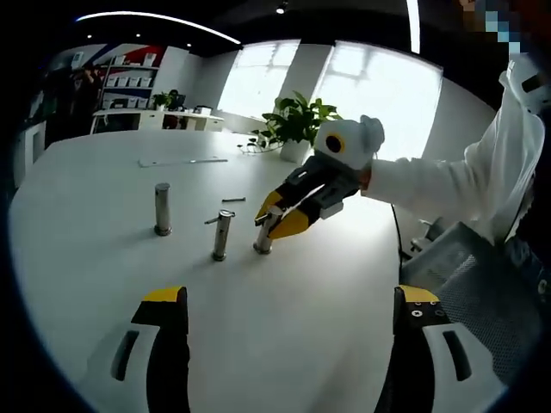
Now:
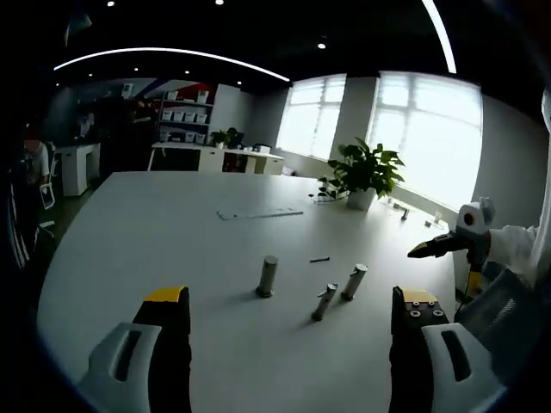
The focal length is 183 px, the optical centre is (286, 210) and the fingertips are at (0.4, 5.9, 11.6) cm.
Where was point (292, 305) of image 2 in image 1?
[190, 243]
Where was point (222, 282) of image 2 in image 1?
[124, 222]
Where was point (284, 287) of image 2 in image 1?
[184, 224]
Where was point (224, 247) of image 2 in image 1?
[135, 190]
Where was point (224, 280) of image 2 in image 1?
[126, 220]
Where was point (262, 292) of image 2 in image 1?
[158, 228]
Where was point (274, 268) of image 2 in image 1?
[165, 196]
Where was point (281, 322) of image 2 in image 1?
[175, 261]
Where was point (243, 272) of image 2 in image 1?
[147, 212]
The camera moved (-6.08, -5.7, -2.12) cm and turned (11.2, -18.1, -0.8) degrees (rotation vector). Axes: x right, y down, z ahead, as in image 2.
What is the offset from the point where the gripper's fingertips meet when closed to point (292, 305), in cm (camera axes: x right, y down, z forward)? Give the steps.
Match in image 1: (190, 243)
Lens distortion: too large to triangulate
Estimated depth: about 24.4 cm
Right of the camera: about 0.8 cm
Down from the camera: about 14.0 cm
Offset = (right, down, depth) - fingertips = (0.8, 14.0, 24.4) - (0.4, 5.9, 11.6) = (0.4, 8.1, 12.8) cm
Would closing now pinch that exact spot? no
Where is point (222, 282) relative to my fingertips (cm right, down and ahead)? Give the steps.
Match in image 1: (124, 222)
Lens distortion: too large to triangulate
Estimated depth: about 25.3 cm
Right of the camera: about -9.9 cm
Down from the camera: about 11.1 cm
Offset = (right, down, depth) - fingertips = (-9.9, 11.1, 25.3) - (0.4, 5.9, 11.6) = (-10.3, 5.2, 13.7) cm
Would closing now pinch that exact spot? no
